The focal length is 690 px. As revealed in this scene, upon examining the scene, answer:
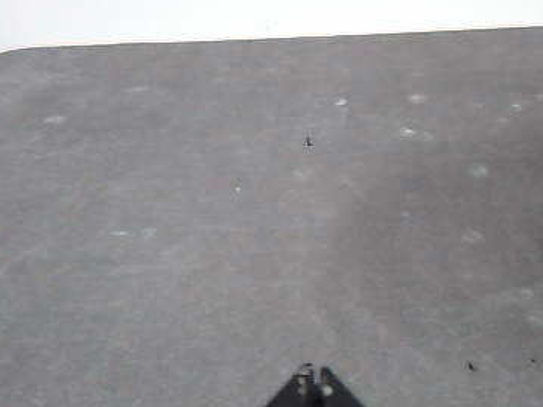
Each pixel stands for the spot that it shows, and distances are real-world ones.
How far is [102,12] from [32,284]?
467 millimetres

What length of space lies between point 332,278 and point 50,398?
5.83 inches

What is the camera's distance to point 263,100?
599 millimetres

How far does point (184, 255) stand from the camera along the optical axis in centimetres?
39.2

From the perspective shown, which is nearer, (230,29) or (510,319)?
(510,319)

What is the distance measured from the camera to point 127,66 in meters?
0.710

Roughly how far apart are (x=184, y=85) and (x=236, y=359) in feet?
1.257

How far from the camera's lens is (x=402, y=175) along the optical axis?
0.460 m

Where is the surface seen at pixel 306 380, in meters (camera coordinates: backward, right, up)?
(-0.120, 0.006, -0.031)

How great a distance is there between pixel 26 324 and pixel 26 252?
70mm

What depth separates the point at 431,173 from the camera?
0.459m

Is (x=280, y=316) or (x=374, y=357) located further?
(x=280, y=316)

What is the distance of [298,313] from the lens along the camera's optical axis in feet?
1.108

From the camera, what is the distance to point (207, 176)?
0.478 metres

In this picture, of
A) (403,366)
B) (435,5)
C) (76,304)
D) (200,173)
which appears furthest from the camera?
(435,5)

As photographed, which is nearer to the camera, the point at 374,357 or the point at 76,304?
the point at 374,357

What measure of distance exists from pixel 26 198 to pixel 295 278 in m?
0.207

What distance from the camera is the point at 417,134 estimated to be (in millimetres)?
516

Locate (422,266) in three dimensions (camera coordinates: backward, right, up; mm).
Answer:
(-365, 81, -34)

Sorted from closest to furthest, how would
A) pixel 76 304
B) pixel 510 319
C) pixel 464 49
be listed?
pixel 510 319, pixel 76 304, pixel 464 49

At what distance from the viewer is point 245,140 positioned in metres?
0.529

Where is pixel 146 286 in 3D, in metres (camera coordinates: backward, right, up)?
(-0.368, -0.066, -0.044)

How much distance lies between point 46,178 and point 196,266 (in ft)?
0.553
